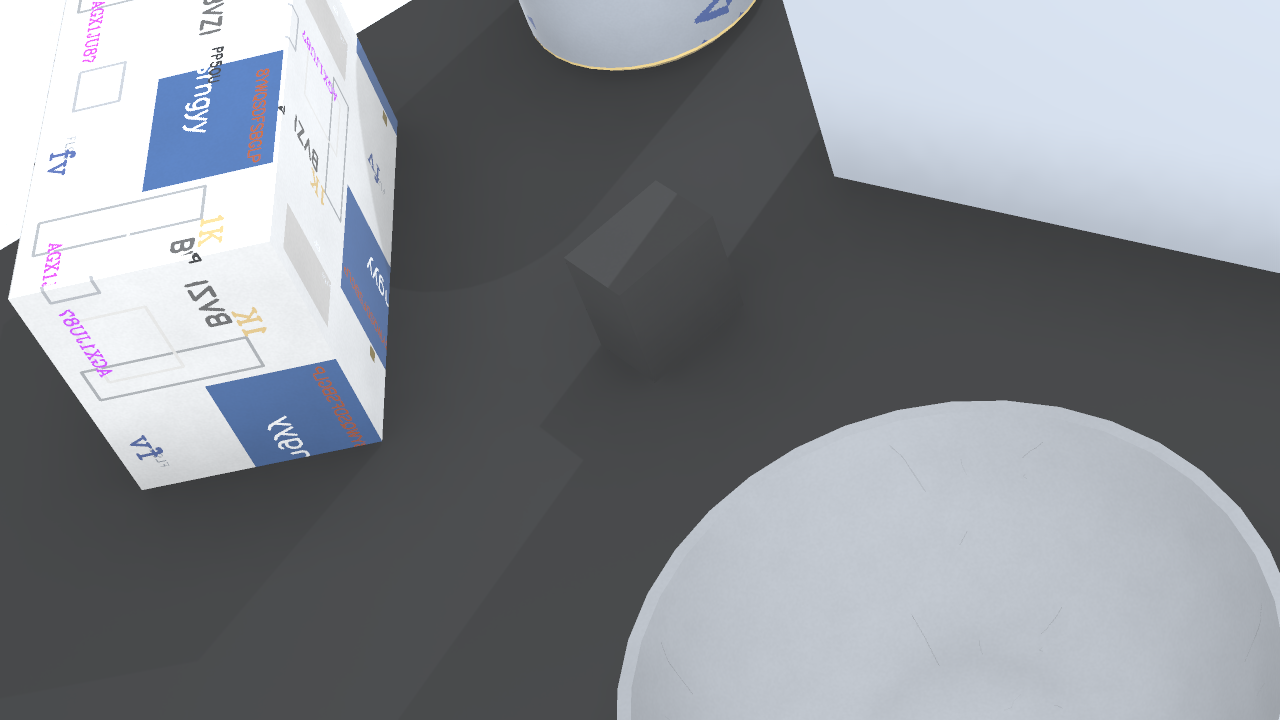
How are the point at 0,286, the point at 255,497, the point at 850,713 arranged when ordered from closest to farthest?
1. the point at 850,713
2. the point at 255,497
3. the point at 0,286

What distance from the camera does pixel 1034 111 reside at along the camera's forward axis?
569 millimetres

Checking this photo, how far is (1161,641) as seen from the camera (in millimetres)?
499

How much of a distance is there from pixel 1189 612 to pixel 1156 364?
0.086 meters

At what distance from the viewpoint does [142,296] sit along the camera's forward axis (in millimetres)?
567

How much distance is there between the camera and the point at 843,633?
52.5 centimetres

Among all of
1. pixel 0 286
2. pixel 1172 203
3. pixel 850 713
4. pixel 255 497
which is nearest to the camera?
pixel 850 713

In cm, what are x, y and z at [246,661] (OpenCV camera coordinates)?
(-9.6, 7.3, 57.7)

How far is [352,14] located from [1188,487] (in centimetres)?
140.7

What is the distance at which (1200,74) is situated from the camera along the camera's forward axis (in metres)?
0.530

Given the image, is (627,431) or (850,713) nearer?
(850,713)

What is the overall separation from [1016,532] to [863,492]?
1.36 inches

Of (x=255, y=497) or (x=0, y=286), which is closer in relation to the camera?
(x=255, y=497)

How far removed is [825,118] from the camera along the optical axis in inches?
24.11

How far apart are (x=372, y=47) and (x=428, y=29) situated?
0.059 ft

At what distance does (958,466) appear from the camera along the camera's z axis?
0.520 metres

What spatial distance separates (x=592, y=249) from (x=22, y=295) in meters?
0.138

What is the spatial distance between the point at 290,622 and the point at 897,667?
154 mm

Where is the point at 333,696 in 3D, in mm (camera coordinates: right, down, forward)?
(-73, 80, 563)

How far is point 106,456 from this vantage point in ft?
2.084

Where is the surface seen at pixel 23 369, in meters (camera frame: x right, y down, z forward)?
(-0.173, 0.003, 0.666)

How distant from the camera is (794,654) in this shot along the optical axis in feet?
1.709

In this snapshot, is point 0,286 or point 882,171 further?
point 0,286
